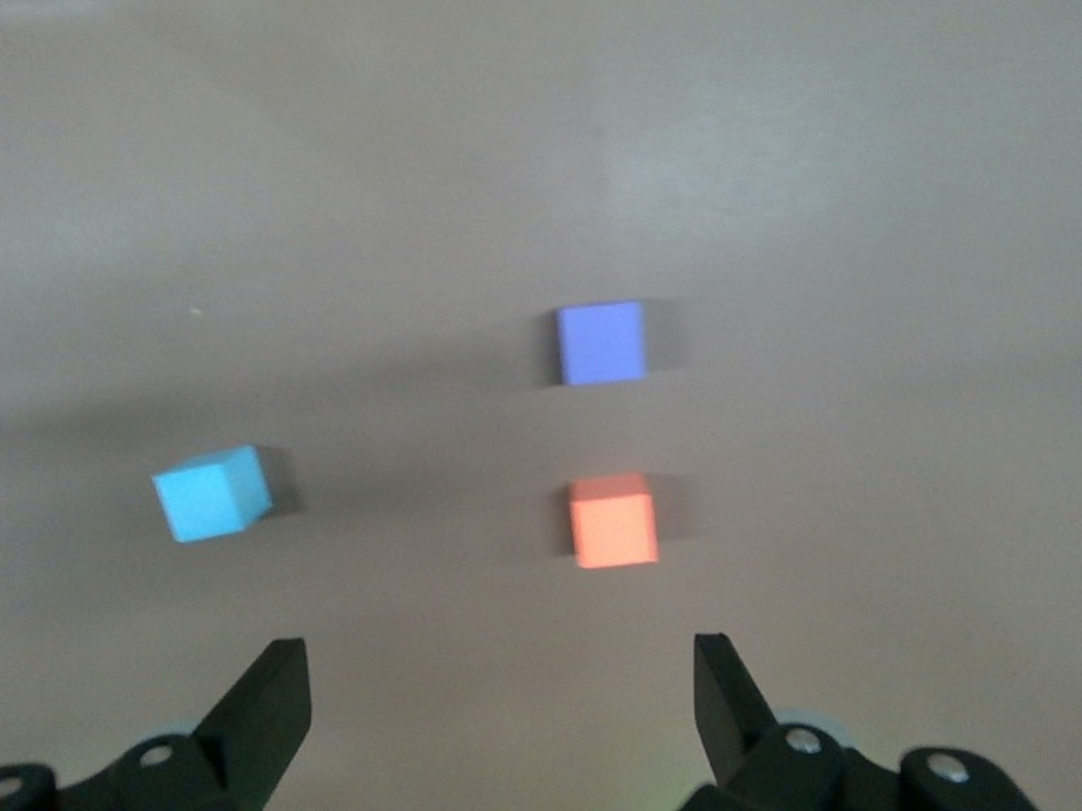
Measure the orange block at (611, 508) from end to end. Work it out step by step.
Physical size ≈ 7.6 cm
Edges: (608, 477), (618, 564)
Size in the image = sqrt((618 - 608)^2 + (564 - 477)^2) = 88 px
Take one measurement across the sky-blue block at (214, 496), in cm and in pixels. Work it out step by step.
Physical size ≈ 6.8 cm
Edges: (202, 457), (225, 533)
Size in the image = sqrt((225 - 202)^2 + (533 - 457)^2) = 79 px
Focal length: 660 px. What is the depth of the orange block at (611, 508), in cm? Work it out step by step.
Distance = focal length * physical size / size in the image = 660 * 7.6 / 88 = 57.0 cm
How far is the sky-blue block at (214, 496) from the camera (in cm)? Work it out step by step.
Distance = focal length * physical size / size in the image = 660 * 6.8 / 79 = 56.8 cm
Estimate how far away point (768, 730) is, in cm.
11.2
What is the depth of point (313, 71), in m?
0.526
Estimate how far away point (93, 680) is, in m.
0.666
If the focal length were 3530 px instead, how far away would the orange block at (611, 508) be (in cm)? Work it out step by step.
Distance = focal length * physical size / size in the image = 3530 * 7.6 / 88 = 304.9 cm
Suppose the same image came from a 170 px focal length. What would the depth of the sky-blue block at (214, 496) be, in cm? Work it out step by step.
Distance = focal length * physical size / size in the image = 170 * 6.8 / 79 = 14.6 cm
